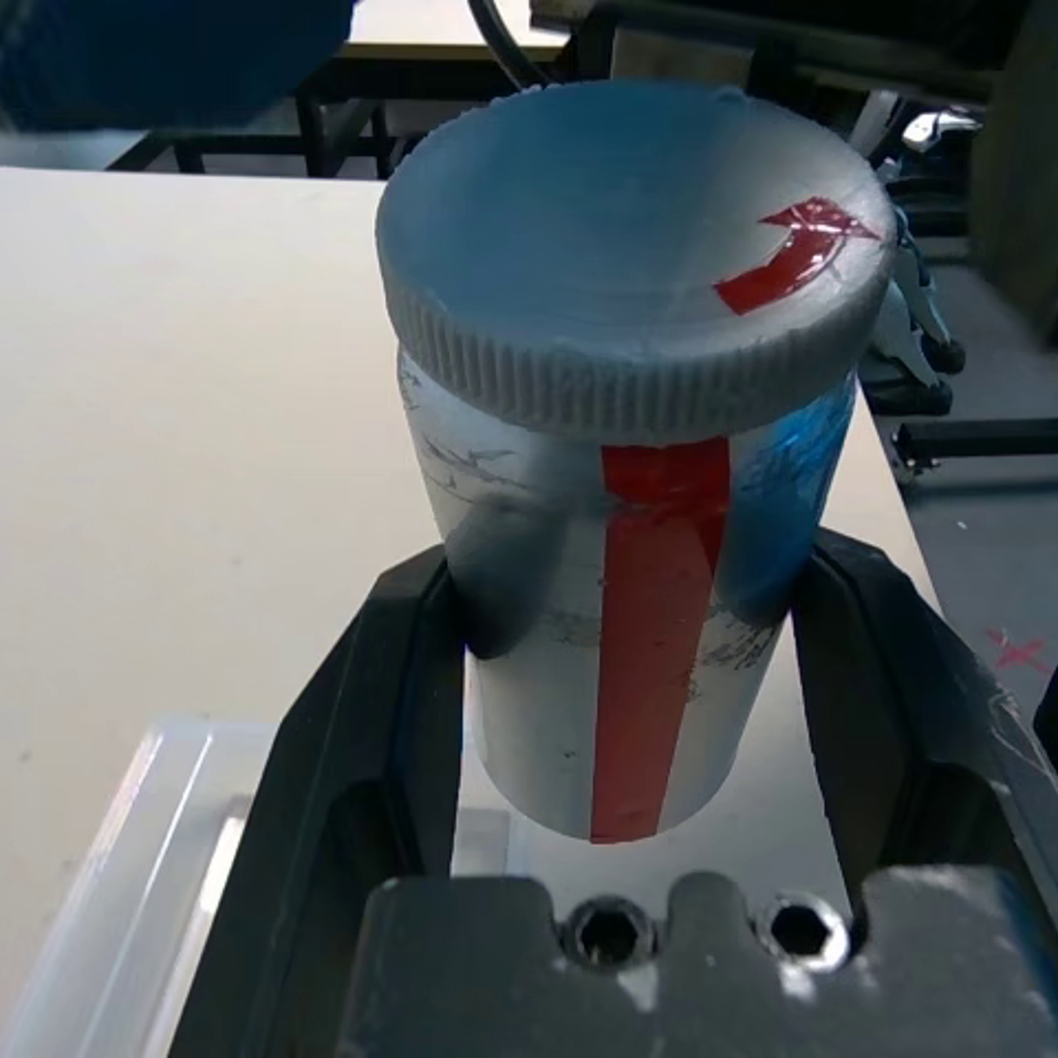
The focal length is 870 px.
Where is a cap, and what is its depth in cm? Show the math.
Pixel: (629, 263)
Endpoints: (380, 262), (891, 262)
Apparent size = 891 − 380 = 511 px
Real size ≈ 4.6 cm
Depth = focal length × real size ÷ apparent size = 870 × 4.6 ÷ 511 = 7.8 cm
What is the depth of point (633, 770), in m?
0.12
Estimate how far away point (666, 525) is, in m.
0.09
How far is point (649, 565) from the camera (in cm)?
8.9
